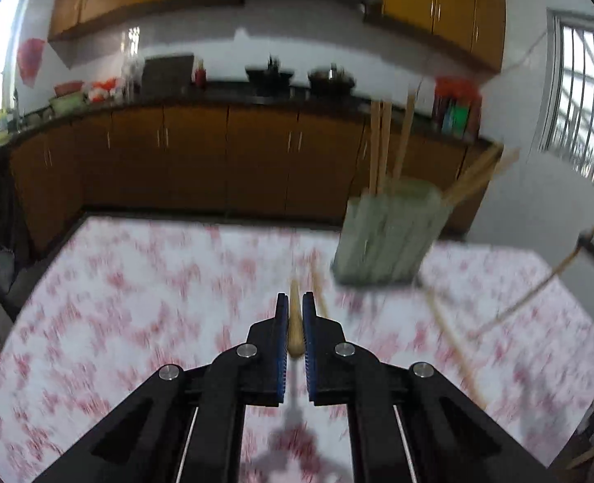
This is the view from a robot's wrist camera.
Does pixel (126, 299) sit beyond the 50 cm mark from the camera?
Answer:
No
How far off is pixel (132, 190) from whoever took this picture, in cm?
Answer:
Somewhere near 139 cm.
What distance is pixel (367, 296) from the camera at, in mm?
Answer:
The camera is 344 mm from pixel (367, 296).
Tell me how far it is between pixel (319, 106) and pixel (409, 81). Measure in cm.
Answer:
Approximately 105 cm.
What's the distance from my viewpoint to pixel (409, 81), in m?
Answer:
Close to 1.61 m.
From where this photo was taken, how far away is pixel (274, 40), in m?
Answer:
Close to 1.40 m.
